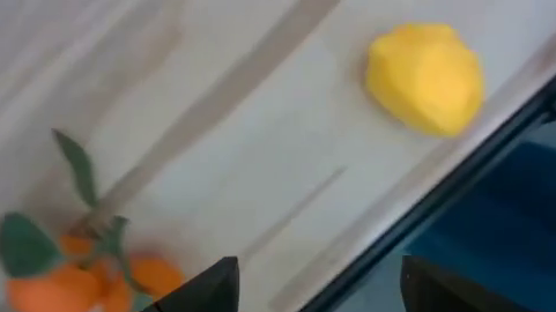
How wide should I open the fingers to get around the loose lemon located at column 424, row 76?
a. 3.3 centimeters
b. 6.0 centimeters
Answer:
b
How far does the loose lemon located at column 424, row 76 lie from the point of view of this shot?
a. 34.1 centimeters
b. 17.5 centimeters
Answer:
b
